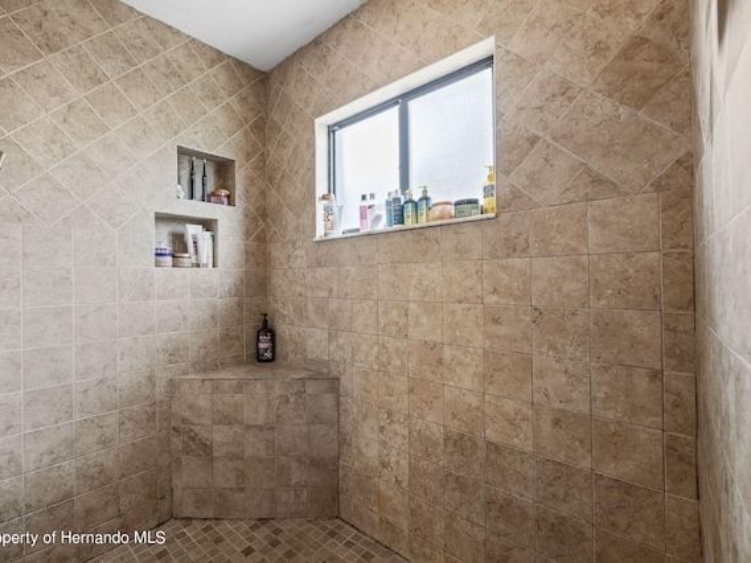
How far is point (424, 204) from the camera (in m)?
1.61
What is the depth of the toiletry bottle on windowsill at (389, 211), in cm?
176.2
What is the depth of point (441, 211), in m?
1.54
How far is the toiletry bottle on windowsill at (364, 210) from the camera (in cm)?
185.5
